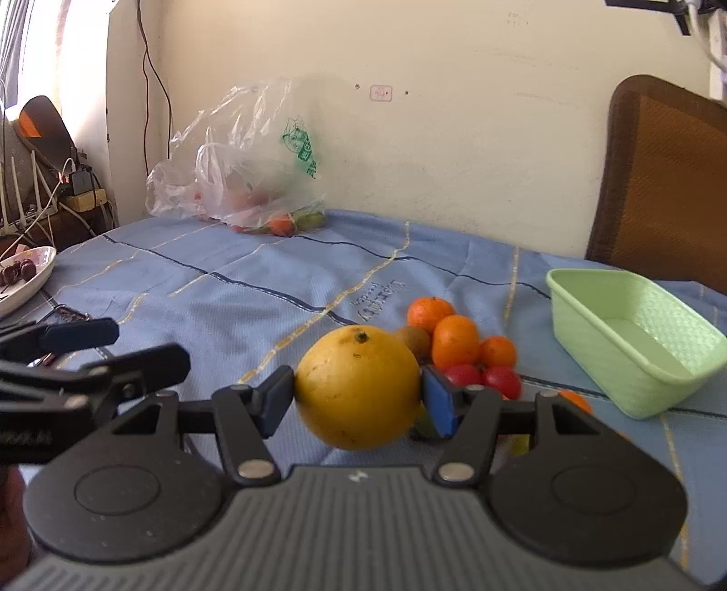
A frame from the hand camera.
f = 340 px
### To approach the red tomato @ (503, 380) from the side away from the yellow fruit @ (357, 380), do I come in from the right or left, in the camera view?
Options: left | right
right

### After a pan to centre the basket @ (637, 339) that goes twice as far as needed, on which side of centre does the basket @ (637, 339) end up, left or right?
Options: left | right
left

